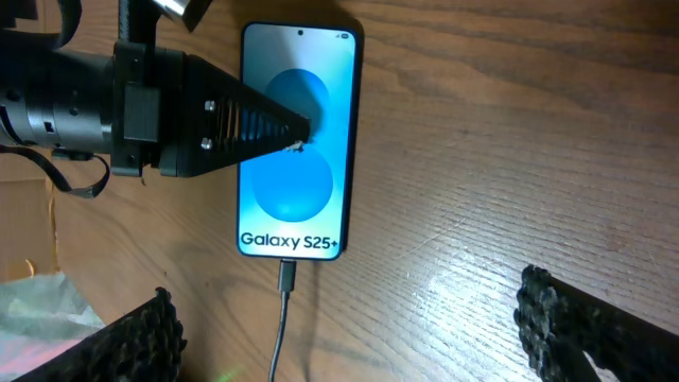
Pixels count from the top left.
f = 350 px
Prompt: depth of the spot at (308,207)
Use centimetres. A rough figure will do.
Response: 24 cm.

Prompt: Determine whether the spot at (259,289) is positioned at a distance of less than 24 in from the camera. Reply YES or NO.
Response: YES.

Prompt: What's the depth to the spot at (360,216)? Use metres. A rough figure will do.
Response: 0.24 m.

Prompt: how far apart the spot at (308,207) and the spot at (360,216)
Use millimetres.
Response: 37 mm.

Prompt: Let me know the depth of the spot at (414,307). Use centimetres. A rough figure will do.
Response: 22 cm.

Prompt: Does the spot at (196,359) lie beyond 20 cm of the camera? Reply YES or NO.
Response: YES.

